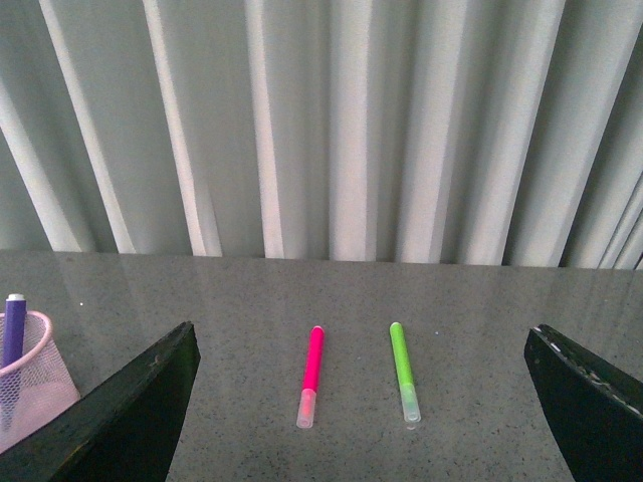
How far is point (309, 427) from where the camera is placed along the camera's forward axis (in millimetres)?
380

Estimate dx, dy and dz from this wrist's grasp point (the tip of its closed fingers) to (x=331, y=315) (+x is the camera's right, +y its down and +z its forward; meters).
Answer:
(0.004, 0.071, 0.432)

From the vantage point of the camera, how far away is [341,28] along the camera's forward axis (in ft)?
1.648

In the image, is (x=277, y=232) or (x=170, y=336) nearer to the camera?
(x=170, y=336)

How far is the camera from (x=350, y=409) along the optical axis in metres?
0.400

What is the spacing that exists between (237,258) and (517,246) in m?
0.458

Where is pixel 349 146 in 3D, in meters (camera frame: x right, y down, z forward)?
(0.039, -0.143, 0.572)

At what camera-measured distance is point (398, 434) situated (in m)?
0.374

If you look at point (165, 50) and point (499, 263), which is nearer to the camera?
point (165, 50)

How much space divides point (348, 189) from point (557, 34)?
32.1 cm

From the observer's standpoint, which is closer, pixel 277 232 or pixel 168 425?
pixel 168 425

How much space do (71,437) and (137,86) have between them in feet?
1.992

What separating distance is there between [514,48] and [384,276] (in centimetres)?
35.0

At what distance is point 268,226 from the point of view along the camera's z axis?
2.137ft

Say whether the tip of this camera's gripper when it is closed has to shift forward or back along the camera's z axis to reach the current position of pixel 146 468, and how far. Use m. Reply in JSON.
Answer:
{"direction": "back", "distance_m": 0.023}

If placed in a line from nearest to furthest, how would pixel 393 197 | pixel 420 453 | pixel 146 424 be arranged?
1. pixel 146 424
2. pixel 420 453
3. pixel 393 197

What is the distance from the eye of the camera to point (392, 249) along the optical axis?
27.35 inches

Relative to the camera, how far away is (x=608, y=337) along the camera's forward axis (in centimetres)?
49.3

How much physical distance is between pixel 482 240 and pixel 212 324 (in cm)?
42.6

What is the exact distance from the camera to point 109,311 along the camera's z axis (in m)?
0.546

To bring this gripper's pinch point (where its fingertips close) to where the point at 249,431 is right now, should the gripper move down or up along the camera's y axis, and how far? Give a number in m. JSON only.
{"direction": "down", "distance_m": 0.154}

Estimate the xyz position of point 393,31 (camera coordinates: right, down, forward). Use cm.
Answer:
(9.3, -27.9, 51.7)

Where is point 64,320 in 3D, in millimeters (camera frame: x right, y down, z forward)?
(-344, 100, 530)

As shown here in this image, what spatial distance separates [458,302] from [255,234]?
0.348m

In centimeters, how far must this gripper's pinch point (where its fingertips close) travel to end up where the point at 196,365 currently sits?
4.0

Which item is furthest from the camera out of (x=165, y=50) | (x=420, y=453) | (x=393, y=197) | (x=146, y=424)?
(x=393, y=197)

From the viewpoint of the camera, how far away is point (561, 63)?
512 mm
